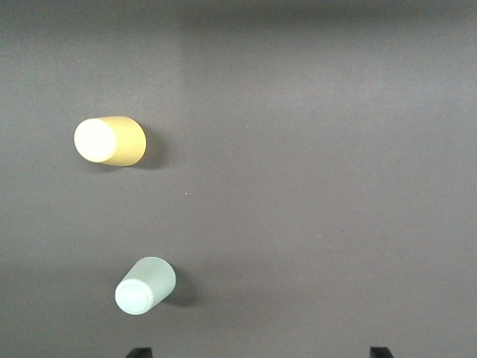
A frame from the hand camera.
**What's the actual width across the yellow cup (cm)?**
6.5 centimetres

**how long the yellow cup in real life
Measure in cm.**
10.0 centimetres

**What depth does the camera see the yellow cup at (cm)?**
49.1 centimetres

